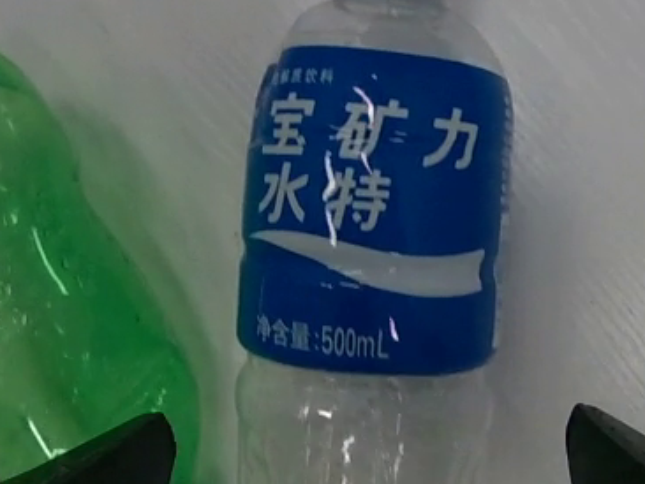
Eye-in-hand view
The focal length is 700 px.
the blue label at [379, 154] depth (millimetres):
140
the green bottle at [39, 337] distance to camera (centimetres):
16.9
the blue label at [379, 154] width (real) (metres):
0.057
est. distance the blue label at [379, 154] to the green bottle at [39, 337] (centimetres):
9.6
